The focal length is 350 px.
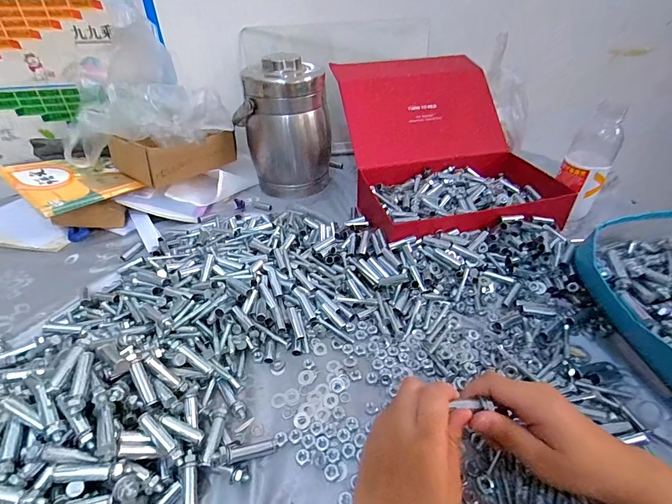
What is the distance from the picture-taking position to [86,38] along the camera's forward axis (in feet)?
2.137

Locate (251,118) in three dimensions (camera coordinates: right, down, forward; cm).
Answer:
(-15.0, -23.6, 61.8)

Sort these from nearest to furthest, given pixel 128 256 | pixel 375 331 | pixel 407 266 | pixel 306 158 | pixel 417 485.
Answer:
pixel 417 485 < pixel 375 331 < pixel 407 266 < pixel 128 256 < pixel 306 158

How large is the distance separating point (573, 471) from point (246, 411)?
0.279 meters

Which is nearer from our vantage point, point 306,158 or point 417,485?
point 417,485

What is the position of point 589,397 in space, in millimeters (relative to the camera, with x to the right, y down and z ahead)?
(253, 145, 348)

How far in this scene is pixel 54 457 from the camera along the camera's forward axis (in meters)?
0.275

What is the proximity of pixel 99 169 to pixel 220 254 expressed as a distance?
0.358 metres

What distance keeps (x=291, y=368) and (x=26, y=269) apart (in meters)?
0.473

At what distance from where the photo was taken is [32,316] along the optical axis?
1.524 feet

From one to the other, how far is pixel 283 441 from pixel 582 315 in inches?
15.06

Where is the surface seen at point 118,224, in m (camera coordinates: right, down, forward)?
(-0.385, -0.049, 0.618)

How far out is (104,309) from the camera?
44.4 cm

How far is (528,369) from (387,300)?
17.3 centimetres

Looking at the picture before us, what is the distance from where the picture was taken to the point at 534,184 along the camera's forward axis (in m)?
0.618

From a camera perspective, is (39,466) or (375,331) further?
(375,331)

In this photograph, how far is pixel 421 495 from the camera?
21.9cm

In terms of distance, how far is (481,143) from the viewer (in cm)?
66.3

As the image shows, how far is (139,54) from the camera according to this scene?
584 millimetres

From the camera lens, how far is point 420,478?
0.223 metres

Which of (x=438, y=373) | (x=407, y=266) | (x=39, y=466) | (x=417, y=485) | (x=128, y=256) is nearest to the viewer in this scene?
(x=417, y=485)

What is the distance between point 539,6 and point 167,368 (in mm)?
1036

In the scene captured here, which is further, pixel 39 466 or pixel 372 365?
pixel 372 365
